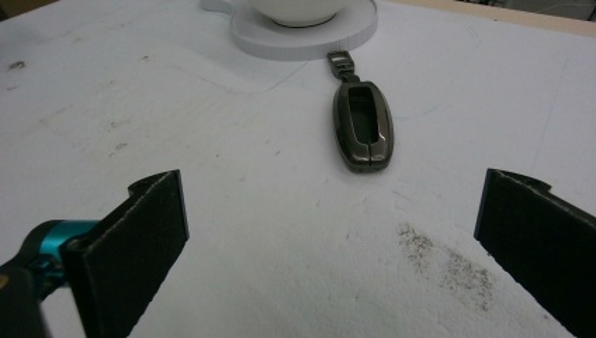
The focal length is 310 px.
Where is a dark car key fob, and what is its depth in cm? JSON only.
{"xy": [363, 121], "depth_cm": 21.2}
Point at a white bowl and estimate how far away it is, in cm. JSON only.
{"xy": [290, 16], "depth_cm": 29.6}
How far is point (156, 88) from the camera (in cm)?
28.9
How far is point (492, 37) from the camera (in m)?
0.30
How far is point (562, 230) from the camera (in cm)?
6.6
